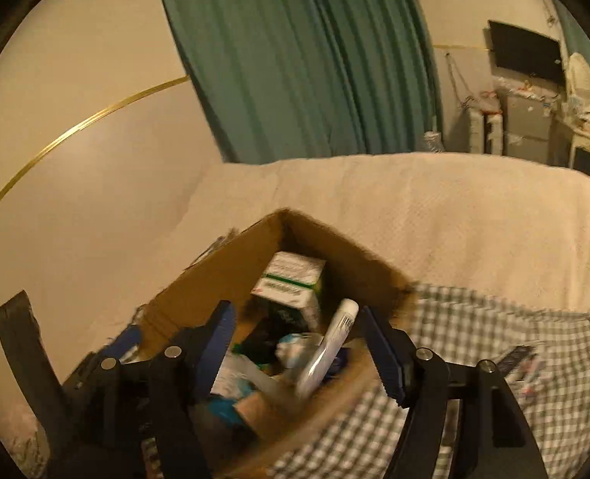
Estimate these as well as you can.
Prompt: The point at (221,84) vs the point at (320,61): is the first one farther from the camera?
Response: Nope.

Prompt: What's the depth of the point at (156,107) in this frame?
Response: Roughly 67.4 centimetres.

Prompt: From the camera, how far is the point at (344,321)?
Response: Roughly 25.4 centimetres.

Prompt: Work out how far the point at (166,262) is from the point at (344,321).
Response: Roughly 53.0 centimetres.

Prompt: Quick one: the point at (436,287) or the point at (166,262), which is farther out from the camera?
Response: The point at (166,262).

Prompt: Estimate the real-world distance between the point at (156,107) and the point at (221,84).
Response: Roughly 37.4 centimetres.

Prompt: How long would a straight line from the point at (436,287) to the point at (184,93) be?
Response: Roughly 103.7 centimetres.

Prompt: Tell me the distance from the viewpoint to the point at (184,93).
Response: Roughly 75.2 centimetres.

